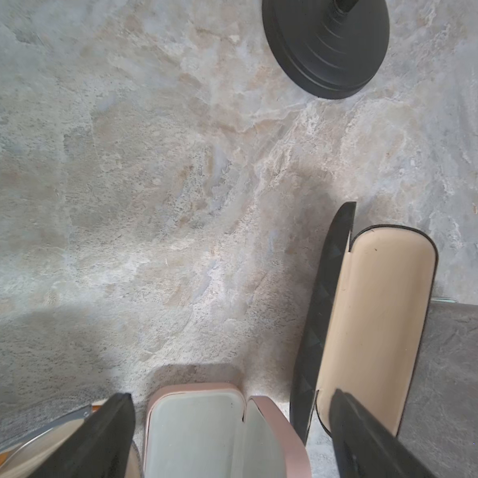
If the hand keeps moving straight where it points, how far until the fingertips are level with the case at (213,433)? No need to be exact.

Roughly 5 centimetres ahead of the tips.

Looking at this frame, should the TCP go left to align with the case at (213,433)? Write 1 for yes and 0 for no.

1

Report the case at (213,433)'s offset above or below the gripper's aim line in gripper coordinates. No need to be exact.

The gripper should go 11 centimetres down.

